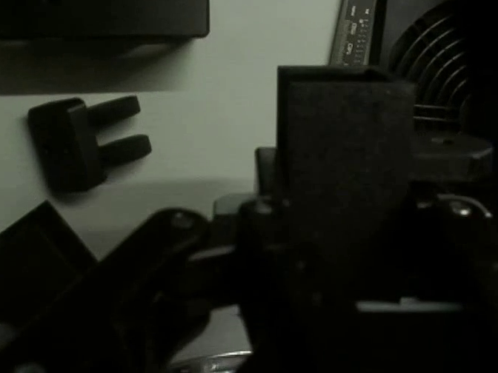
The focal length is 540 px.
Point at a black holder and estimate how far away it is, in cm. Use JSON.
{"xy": [67, 122], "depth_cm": 23.3}
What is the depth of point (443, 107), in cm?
28.3
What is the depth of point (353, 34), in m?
0.275
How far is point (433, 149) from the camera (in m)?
0.156
